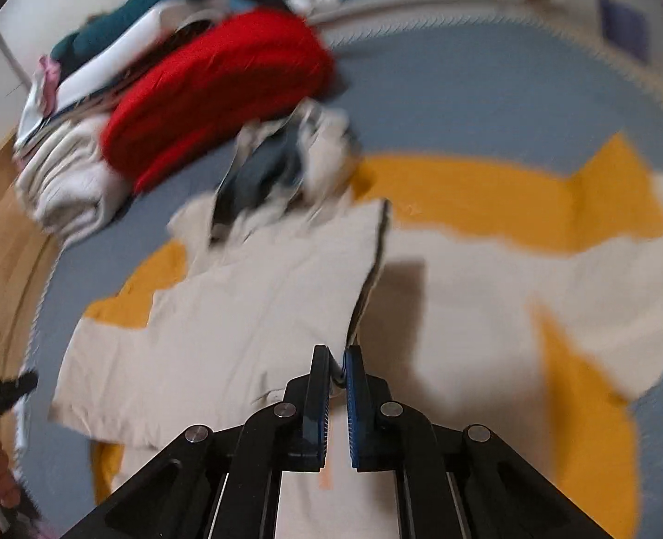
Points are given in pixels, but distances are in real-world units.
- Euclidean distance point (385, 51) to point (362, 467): 84.5 centimetres
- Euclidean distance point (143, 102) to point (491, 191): 60.7 centimetres
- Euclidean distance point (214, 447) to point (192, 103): 58.5 centimetres
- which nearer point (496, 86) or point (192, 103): point (496, 86)
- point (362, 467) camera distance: 6.4 centimetres
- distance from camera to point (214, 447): 6.3 centimetres
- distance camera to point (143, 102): 40.2 centimetres
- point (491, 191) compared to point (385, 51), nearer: point (491, 191)
